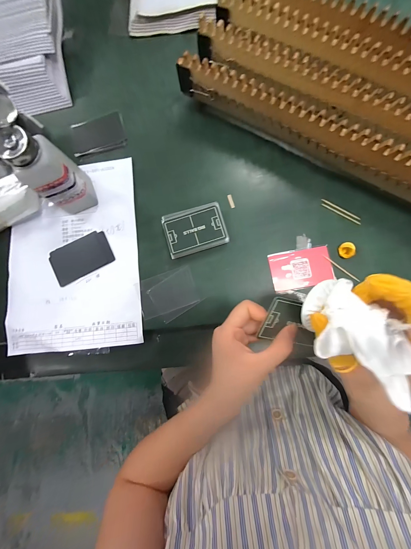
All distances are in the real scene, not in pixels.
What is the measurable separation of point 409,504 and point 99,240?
443 mm

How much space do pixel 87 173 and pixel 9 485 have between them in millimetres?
1571

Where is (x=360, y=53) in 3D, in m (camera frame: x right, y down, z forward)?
(0.201, -0.285, 0.286)

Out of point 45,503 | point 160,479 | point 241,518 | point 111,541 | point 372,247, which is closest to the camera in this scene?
point 241,518

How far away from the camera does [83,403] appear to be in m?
1.10

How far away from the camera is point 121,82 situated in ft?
1.25

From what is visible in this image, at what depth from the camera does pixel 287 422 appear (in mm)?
275

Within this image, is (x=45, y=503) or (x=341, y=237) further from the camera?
(x=45, y=503)

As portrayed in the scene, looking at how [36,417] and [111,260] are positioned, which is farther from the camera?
[36,417]

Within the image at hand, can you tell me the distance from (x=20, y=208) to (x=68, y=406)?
1.13 meters

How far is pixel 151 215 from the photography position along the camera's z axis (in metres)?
0.35

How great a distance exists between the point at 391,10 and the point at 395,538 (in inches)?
26.66

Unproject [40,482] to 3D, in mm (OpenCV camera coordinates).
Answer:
(-800, 1010, 1073)

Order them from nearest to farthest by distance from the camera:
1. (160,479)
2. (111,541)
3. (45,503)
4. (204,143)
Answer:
(111,541), (160,479), (204,143), (45,503)

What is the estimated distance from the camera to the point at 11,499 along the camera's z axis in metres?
1.07

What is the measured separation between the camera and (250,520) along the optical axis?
0.616 feet

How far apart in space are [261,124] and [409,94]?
19.0 centimetres

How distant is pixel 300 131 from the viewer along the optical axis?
299 millimetres

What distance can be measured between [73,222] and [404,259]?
0.50 metres

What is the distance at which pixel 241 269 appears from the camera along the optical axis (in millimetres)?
339

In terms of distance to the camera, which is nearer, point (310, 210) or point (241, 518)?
point (241, 518)

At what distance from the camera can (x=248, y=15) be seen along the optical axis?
0.31 metres

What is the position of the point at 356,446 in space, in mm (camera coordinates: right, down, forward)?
(146, 165, 212)
